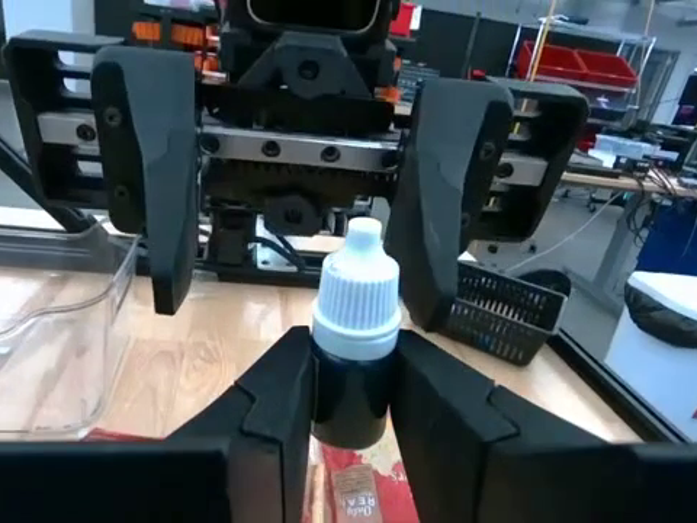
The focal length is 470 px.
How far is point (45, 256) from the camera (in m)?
0.529
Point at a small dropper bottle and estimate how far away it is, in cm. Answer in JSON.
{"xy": [355, 311], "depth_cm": 9.2}
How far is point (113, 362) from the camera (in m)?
0.385
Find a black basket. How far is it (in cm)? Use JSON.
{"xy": [504, 318], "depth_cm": 46.5}
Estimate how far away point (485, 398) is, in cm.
6.9
